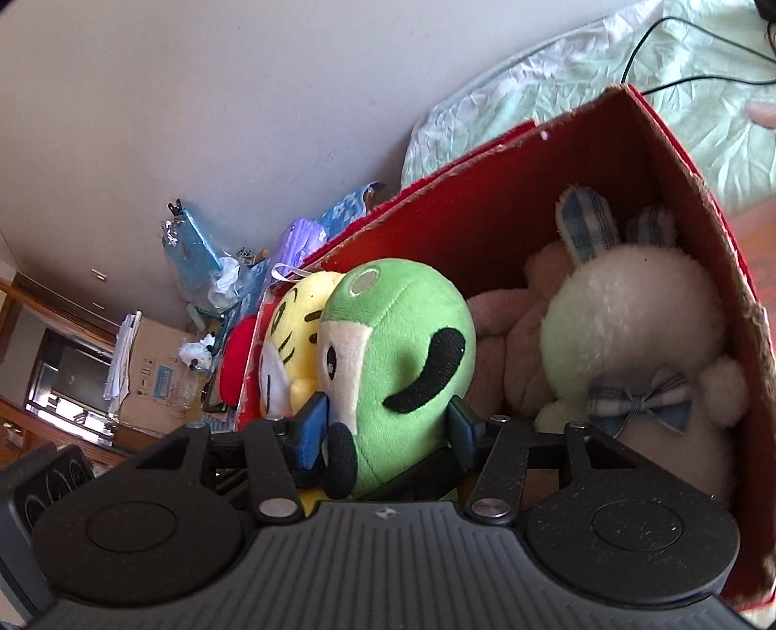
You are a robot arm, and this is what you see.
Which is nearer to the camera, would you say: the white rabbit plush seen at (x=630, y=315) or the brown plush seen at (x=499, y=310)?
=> The white rabbit plush is closest.
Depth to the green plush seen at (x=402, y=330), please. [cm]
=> Somewhere near 12.3 centimetres.
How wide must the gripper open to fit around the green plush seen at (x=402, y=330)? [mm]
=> 58 millimetres
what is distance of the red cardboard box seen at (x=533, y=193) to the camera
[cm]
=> The depth is 17.0 centimetres.
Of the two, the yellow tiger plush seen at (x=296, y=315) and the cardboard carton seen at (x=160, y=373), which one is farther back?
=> The farther one is the cardboard carton.
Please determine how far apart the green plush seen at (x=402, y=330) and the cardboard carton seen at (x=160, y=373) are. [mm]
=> That's roughly 1157 millimetres.
